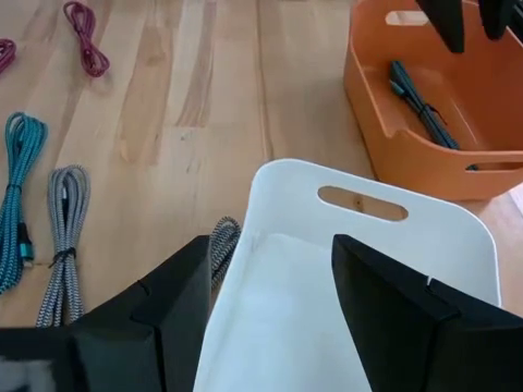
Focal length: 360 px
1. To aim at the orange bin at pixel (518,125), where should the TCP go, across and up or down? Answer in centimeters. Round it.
23 cm right; 0 cm up
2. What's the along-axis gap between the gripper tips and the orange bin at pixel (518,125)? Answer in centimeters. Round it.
22 cm
